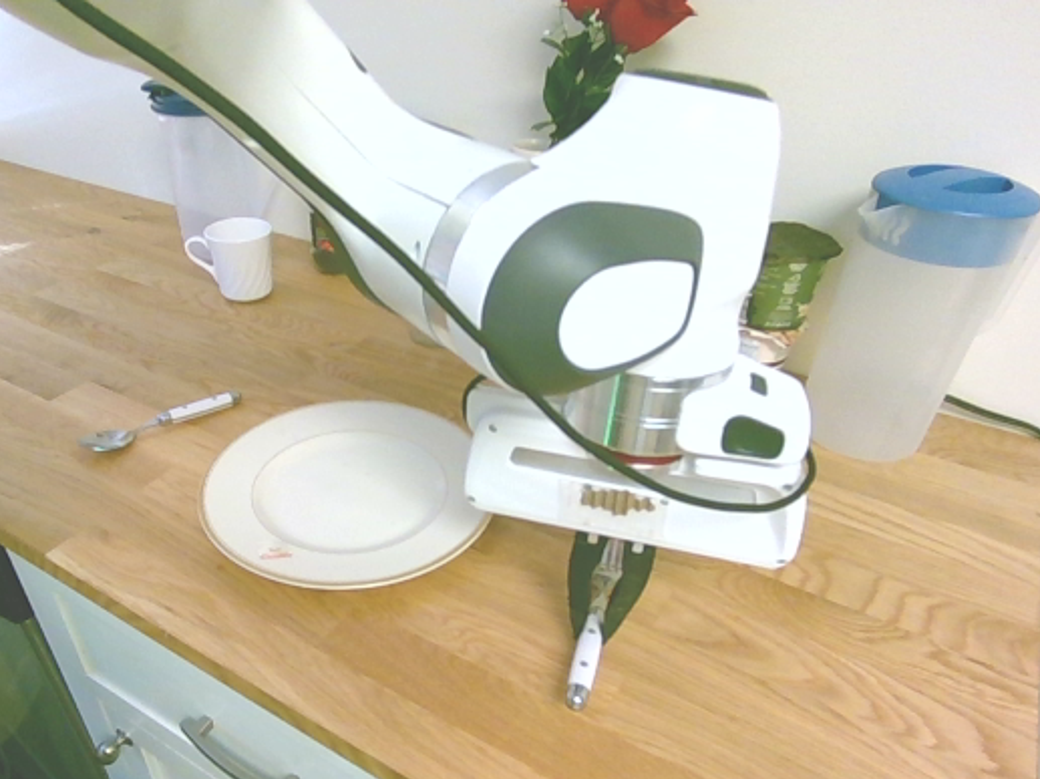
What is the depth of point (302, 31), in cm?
31.8
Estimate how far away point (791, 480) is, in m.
0.41
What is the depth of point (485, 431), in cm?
46.4
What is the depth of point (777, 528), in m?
0.43
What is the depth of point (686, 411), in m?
0.39
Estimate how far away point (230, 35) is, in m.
0.30
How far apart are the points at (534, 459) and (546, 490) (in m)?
0.02
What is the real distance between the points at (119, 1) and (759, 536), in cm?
38.7
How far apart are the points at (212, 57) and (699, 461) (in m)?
0.29
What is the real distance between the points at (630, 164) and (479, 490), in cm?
22.4
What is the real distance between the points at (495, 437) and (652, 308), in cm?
15.6
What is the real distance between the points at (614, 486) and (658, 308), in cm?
14.9
